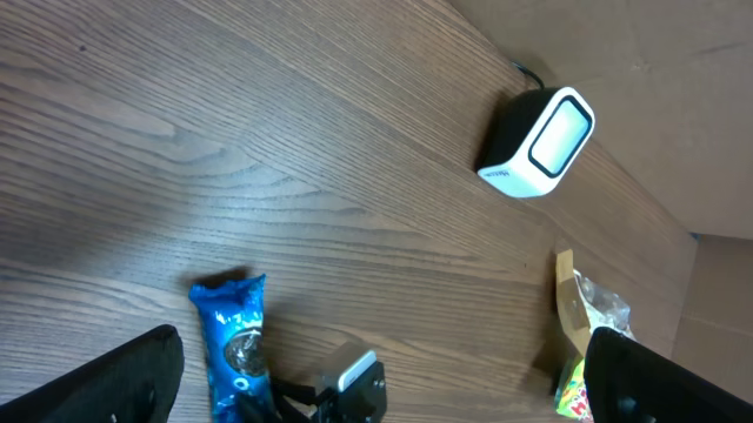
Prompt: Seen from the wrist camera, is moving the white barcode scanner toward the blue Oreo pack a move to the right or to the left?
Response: left

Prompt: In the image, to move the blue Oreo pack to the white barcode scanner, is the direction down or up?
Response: up

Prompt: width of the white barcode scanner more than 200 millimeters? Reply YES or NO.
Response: NO.

